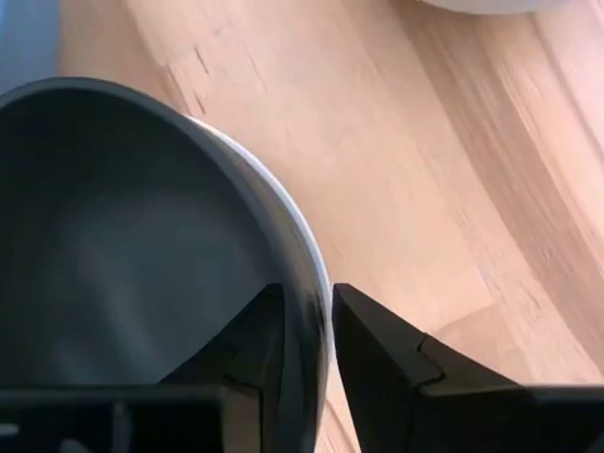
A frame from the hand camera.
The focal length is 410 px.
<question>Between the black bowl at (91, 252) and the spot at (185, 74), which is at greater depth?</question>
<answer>The spot at (185, 74)</answer>
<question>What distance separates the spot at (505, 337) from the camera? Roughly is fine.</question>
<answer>Approximately 8 inches</answer>
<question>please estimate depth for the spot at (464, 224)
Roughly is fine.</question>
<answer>Approximately 8 inches</answer>
